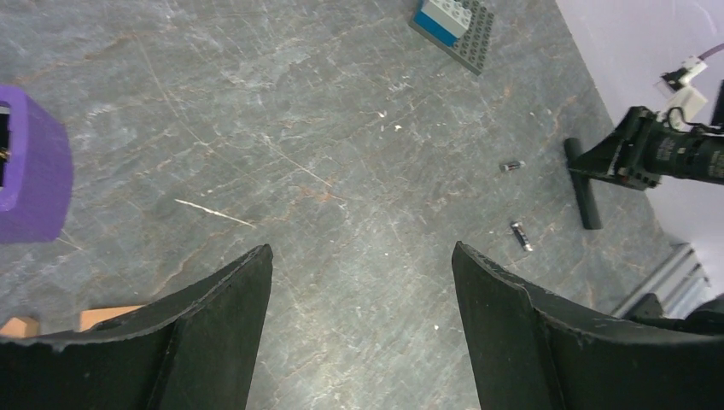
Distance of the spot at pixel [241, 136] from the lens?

35.1 cm

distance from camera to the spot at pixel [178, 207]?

30.9 cm

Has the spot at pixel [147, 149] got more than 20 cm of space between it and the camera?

yes

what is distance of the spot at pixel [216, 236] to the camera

31.8 cm

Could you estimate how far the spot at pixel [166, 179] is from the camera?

31.0 cm

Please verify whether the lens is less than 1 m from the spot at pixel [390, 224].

yes

